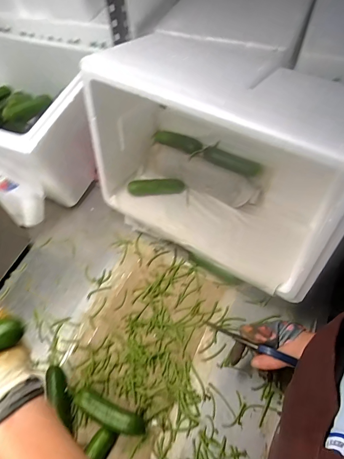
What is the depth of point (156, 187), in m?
0.659
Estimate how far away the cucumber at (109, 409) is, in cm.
47.4
